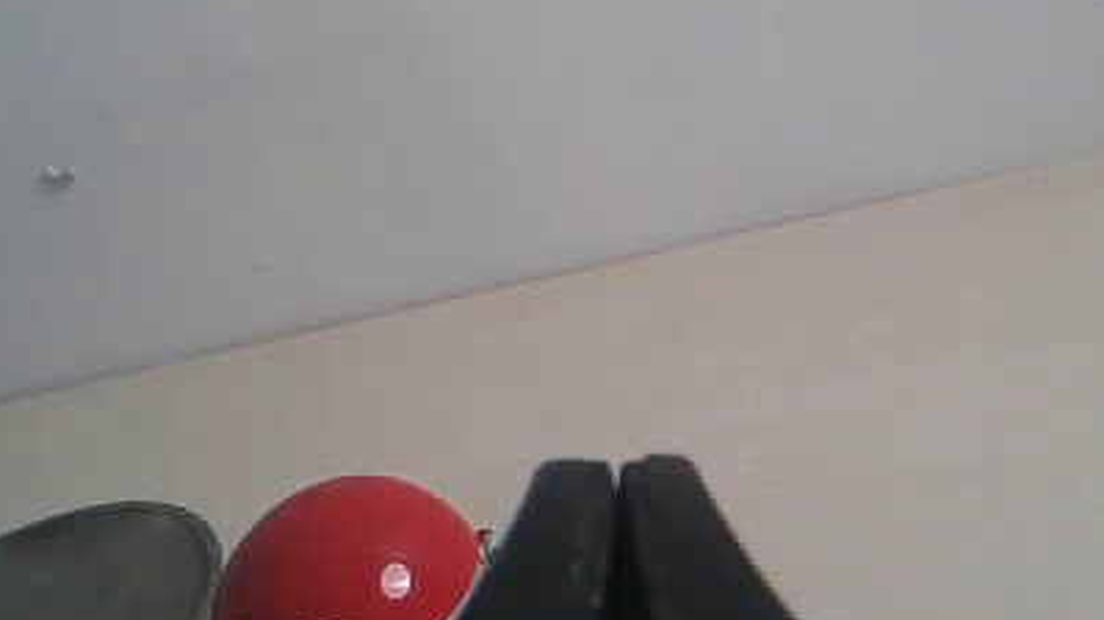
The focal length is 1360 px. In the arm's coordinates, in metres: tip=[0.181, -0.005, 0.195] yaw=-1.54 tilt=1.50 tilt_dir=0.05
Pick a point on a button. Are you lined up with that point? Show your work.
Button: at (344, 588)
Where the gripper would land if lowered straight down: below the image
Error right in the image ≈ -0.141 m
Error up in the image ≈ 0.242 m
Image right, in the arm's axes = (cos(yaw), sin(yaw)) = (cos(-1.54), sin(-1.54)) = (0.031, -1.000)
Image up, in the arm's axes = (-sin(yaw), cos(yaw)) = (1.000, 0.031)
Move = error right * image right + error up * image up = -0.141 * (0.031, -1.000) + 0.242 * (1.000, 0.031) = (0.238, 0.149) m
Target = tip + move = (0.181, -0.005) + (0.238, 0.149) = (0.419, 0.144) m
Length of the move = sqrt(0.238^2 + 0.149^2) = 0.281 m
Lined up (within 0.02 m)? 0.281 >= 0.02, so no
